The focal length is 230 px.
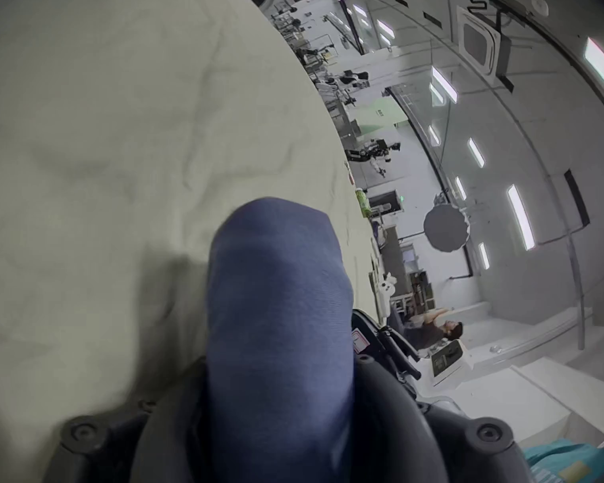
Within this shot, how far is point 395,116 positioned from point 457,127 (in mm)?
4565

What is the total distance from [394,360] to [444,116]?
1071.0 cm

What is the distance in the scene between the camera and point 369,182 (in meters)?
4.911

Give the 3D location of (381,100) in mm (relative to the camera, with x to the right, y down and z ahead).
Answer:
(2151, -3768, 5050)

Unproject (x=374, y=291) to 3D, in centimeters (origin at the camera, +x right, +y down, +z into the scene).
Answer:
(20.5, 13.9, 60.2)

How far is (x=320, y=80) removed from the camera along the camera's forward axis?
4195 mm

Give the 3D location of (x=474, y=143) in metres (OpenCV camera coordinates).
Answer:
(6.293, -3.600, 6.137)

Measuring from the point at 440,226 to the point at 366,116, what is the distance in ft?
11.441

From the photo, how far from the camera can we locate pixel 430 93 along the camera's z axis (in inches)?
284.69

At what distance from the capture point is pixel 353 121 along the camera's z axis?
4760 mm

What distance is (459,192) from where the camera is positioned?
25.687ft

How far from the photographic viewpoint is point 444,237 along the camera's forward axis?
3239mm

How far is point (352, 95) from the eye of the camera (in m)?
6.342

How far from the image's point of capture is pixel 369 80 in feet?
19.028

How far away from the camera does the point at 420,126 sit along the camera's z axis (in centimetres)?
885.7

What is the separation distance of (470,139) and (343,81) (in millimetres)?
5786

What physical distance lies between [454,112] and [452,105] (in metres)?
0.281
